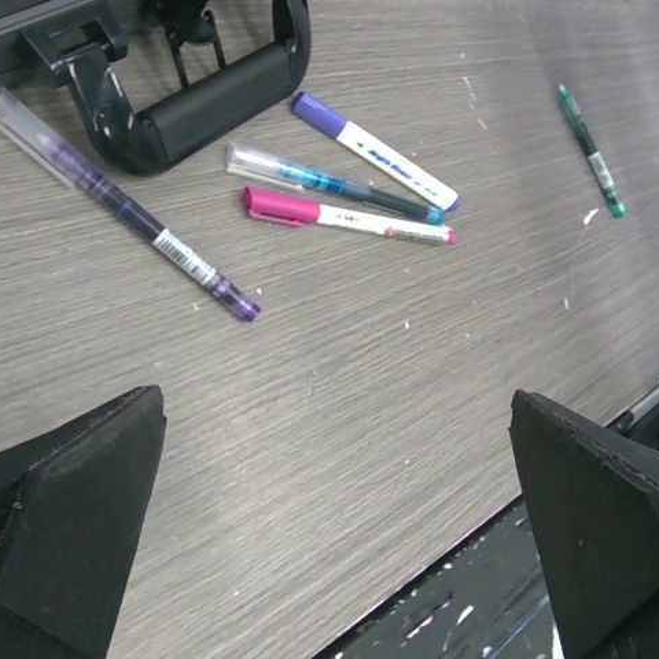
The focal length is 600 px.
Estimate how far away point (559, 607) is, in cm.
11.7
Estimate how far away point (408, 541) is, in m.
0.322
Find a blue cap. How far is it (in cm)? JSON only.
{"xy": [310, 109], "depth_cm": 32.4}
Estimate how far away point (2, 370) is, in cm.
22.7
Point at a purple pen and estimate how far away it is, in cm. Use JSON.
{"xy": [13, 117], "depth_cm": 23.9}
